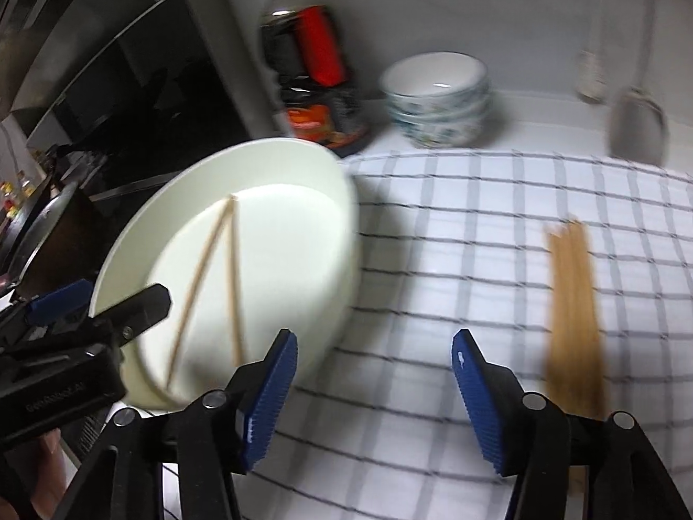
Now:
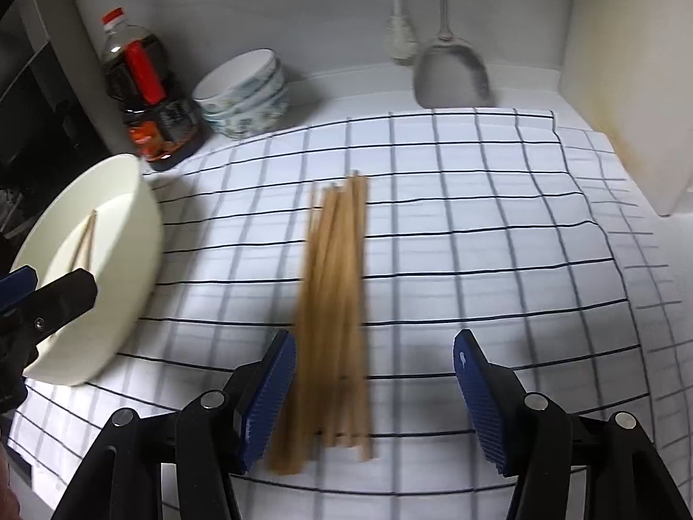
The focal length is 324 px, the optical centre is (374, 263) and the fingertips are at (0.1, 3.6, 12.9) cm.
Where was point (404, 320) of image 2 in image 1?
[632, 377]
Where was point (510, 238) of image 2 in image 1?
out of view
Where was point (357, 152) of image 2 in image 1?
[571, 195]
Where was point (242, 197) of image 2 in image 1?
[453, 220]
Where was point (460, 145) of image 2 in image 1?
[655, 205]
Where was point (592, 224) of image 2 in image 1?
out of view
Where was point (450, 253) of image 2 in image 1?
[659, 317]
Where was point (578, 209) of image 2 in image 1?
out of view
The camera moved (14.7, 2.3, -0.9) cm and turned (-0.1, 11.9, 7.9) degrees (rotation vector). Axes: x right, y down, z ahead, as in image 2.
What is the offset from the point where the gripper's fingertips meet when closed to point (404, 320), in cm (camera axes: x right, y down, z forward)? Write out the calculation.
Match in image 1: (632, 377)
Lens distortion: too large to triangulate
Estimated depth ≈ 22.6 cm
Right of the camera = (x − centre x) × depth ÷ focal length = (404 − 374) × 22.6 ÷ 324 = 2.1 cm
Down from the camera = (y − centre y) × depth ÷ focal length = (320 − 263) × 22.6 ÷ 324 = 4.0 cm
Offset = (right, down, depth) − fingertips = (2.1, 4.0, 22.6) − (0.1, 3.6, 12.9) = (2.0, 0.4, 9.7) cm
Between the fingers? no
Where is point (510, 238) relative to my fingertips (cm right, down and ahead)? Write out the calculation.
Match in image 1: out of view, so can't triangulate
Estimated depth ≈ 25.2 cm
Right of the camera ≈ 11.3 cm
Down from the camera ≈ -2.1 cm
Offset = (right, down, depth) − fingertips = (11.3, -2.1, 25.2) − (0.1, 3.6, 12.9) = (11.2, -5.7, 12.3) cm
Between the fingers? no
